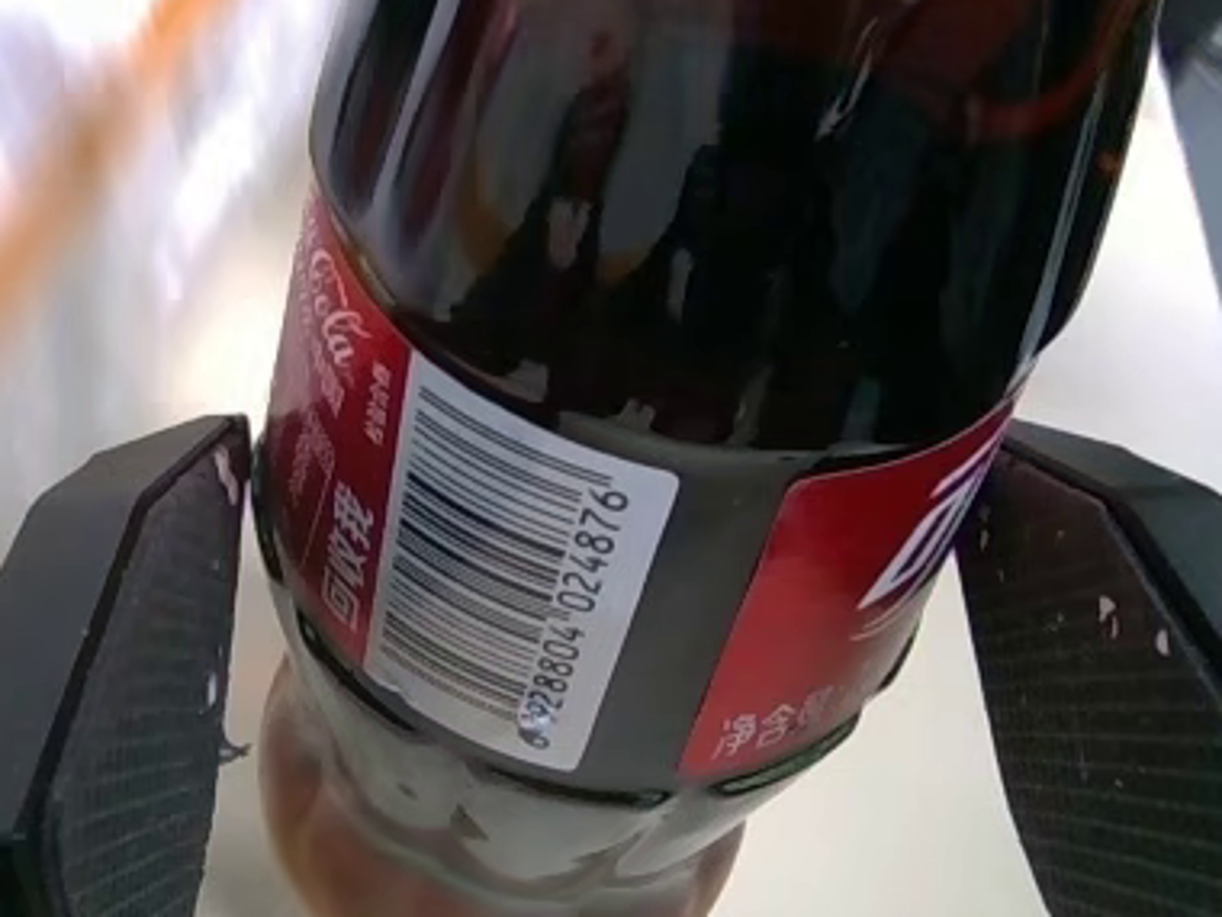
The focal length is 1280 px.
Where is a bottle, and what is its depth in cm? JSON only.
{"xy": [738, 62], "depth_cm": 6.4}
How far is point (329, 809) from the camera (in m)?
0.119
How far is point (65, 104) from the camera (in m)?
0.130
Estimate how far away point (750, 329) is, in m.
0.066
